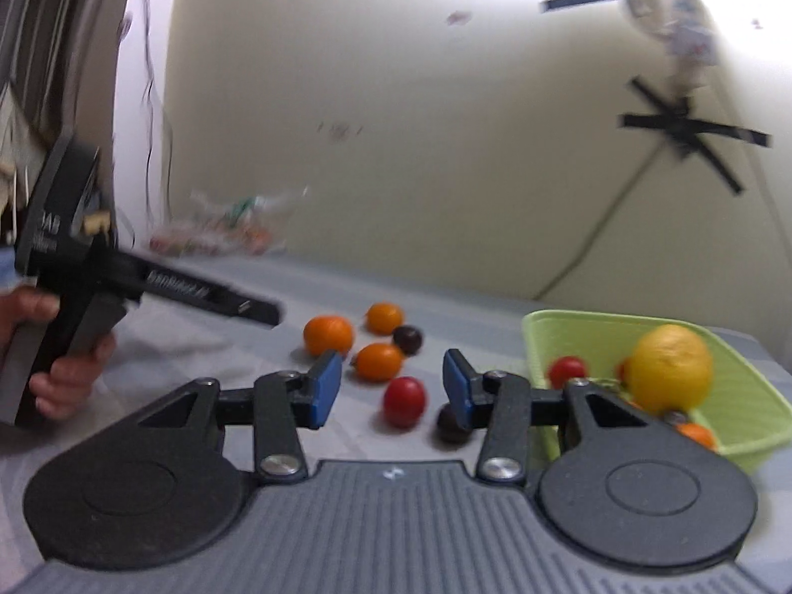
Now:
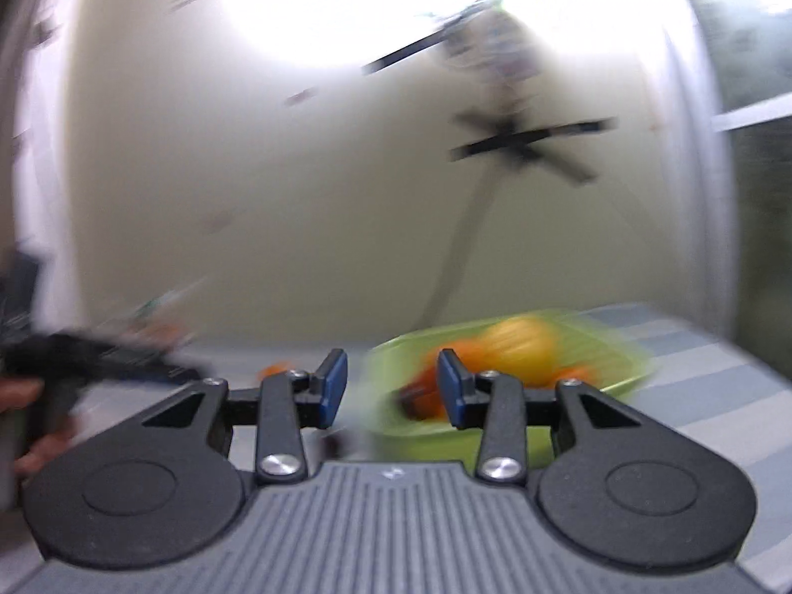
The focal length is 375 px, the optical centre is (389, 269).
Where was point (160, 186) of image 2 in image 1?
[280, 84]
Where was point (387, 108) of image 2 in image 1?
[557, 52]
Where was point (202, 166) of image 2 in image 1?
[334, 70]
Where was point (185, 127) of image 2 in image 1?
[319, 27]
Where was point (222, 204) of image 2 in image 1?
[350, 114]
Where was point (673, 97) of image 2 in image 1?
out of view
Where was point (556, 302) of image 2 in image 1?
[682, 309]
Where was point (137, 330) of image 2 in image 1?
[225, 231]
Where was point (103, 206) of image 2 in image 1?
[210, 98]
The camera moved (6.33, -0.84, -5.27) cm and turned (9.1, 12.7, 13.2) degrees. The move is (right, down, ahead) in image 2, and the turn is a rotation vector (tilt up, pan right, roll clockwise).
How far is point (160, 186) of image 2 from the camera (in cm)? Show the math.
In image 1: (280, 84)
Lens distortion: too large to triangulate
Depth by eye ≈ 62.0 cm
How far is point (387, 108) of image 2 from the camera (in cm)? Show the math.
In image 1: (557, 52)
Lens distortion: too large to triangulate
Depth by eye ≈ 51.4 cm
